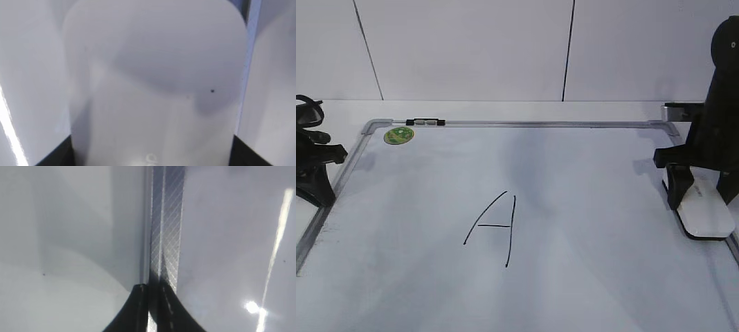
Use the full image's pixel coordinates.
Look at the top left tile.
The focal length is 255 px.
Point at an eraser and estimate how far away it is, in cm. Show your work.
Position in the image: (155, 96)
Edge pixels: (70, 108), (237, 108)
Size in the image = 237 - 70 = 167 px
True size: about 5.9 cm
Distance from the camera = focal length * true size / size in the image = 255 * 5.9 / 167 = 9.0 cm
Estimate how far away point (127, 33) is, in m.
0.081
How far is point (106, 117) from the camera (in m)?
0.089
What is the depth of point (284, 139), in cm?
16.6
